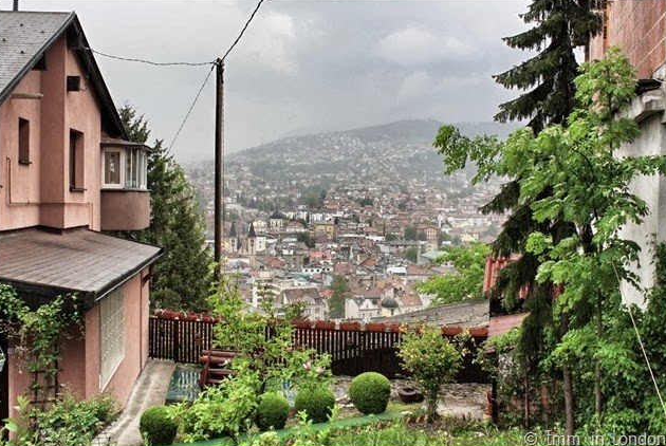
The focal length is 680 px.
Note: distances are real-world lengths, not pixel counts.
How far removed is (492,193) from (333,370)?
571 centimetres

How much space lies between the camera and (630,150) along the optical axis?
8.39m

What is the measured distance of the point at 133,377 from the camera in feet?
47.5

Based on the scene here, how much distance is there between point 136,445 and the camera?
9.33 metres

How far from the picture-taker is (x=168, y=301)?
2743 centimetres

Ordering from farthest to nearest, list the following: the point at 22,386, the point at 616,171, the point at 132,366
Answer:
1. the point at 132,366
2. the point at 22,386
3. the point at 616,171

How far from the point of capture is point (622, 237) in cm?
888

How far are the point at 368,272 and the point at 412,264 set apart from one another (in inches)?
236

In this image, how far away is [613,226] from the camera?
6031 mm

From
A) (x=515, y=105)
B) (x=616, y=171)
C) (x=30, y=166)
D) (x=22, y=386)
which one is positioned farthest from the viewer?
(x=30, y=166)

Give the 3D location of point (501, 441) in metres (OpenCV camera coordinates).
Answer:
(1.64, 2.13, 6.61)

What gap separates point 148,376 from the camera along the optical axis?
15332 millimetres

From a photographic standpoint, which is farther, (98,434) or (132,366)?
(132,366)

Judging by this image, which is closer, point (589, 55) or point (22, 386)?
point (22, 386)

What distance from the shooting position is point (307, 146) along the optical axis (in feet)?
94.4

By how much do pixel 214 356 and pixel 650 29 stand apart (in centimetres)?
974

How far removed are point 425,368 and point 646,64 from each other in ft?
18.6

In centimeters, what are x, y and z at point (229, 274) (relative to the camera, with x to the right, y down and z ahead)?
(-161, 80, 1058)

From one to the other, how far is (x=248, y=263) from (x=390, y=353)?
5.02 m

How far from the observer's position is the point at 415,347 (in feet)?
37.2

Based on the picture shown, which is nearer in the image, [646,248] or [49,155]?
[646,248]

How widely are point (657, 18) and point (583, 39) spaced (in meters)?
1.95

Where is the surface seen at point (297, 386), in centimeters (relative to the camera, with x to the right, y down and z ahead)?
(-55, 252, 1046)
